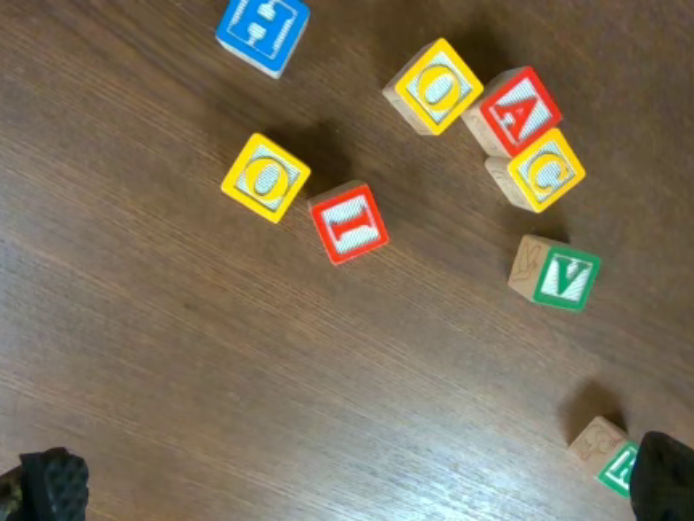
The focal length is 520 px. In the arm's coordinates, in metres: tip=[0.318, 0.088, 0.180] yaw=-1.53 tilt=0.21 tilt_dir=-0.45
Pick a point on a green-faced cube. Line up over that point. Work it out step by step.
Green-faced cube: at (555, 272)
Going straight down, the gripper lands at: (306, 259)
Error right in the image ≈ 0.125 m
Error up in the image ≈ -0.002 m
Image right, in the arm's axes = (cos(yaw), sin(yaw)) = (cos(-1.53), sin(-1.53)) = (0.041, -0.999)
Image up, in the arm's axes = (-sin(yaw), cos(yaw)) = (0.999, 0.041)
Move = error right × image right + error up × image up = 0.125 × (0.041, -0.999) + (-0.002) × (0.999, 0.041) = (0.003, -0.125) m
Goal = tip + move = (0.318, 0.088) + (0.003, -0.125) = (0.321, -0.037) m
Distance to move = √(0.003² + (-0.125)²) = 0.125 m
Already lined up (within 0.02 m)? 0.125 ≥ 0.02, so no
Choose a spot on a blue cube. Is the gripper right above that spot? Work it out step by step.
Blue cube: at (262, 26)
Going straight down, the gripper lands at: (306, 259)
Error right in the image ≈ -0.018 m
Error up in the image ≈ 0.106 m
Image right, in the arm's axes = (cos(yaw), sin(yaw)) = (cos(-1.53), sin(-1.53)) = (0.041, -0.999)
Image up, in the arm's axes = (-sin(yaw), cos(yaw)) = (0.999, 0.041)
Move = error right × image right + error up × image up = -0.018 × (0.041, -0.999) + 0.106 × (0.999, 0.041) = (0.105, 0.022) m
Goal = tip + move = (0.318, 0.088) + (0.105, 0.022) = (0.423, 0.110) m
Distance to move = √(0.105² + 0.022²) = 0.107 m
Lined up (within 0.02 m)? 0.107 ≥ 0.02, so no
